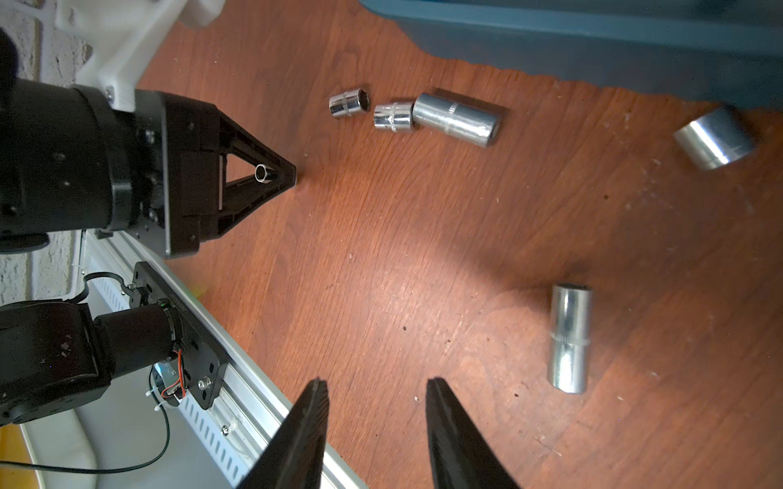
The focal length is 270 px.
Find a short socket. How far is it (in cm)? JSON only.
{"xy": [352, 102], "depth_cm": 18.3}
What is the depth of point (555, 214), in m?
0.14
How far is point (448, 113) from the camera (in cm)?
15.1
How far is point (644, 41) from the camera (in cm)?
7.6
